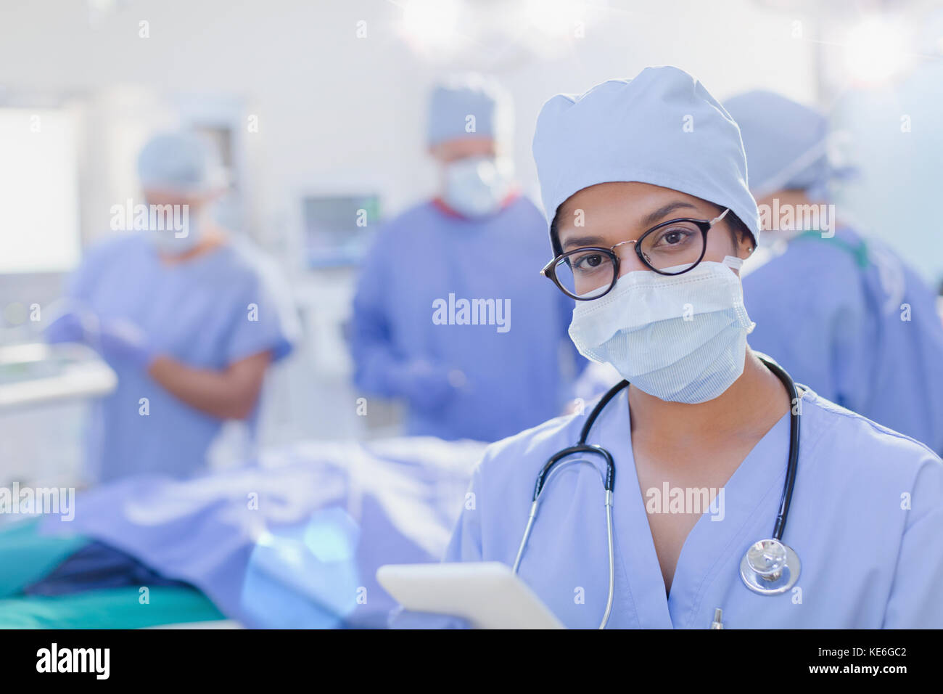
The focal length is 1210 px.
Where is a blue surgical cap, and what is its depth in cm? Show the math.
Location: (643, 143)
Opposite edges: (536, 131), (743, 154)
Span in the image = √((743 - 536)² + (154 - 131)²) = 208 px
Real span ≈ 17.3 cm
Distance from the camera = focal length × real span / span in the image = 1210 × 17.3 / 208 = 100.6 cm
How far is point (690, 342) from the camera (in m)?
0.99
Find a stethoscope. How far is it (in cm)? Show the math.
Location: (757, 558)
Opposite edges: (540, 476), (783, 521)
Span in the image = √((783 - 540)² + (521 - 476)²) = 247 px
Real span ≈ 19.7 cm
Distance from the camera = focal length × real span / span in the image = 1210 × 19.7 / 247 = 96.5 cm
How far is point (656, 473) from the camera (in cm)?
104.9
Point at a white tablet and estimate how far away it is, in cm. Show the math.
Location: (468, 594)
Opposite edges: (376, 573), (563, 626)
Span in the image = √((563 - 376)² + (626 - 573)²) = 194 px
Real span ≈ 14.3 cm
Distance from the camera = focal length × real span / span in the image = 1210 × 14.3 / 194 = 89.2 cm
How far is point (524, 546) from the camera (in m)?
1.04
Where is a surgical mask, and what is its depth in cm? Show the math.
Location: (669, 332)
Opposite edges: (569, 332), (753, 327)
Span in the image = √((753 - 569)² + (332 - 327)²) = 184 px
Real span ≈ 15.1 cm
Distance from the camera = focal length × real span / span in the image = 1210 × 15.1 / 184 = 99.3 cm
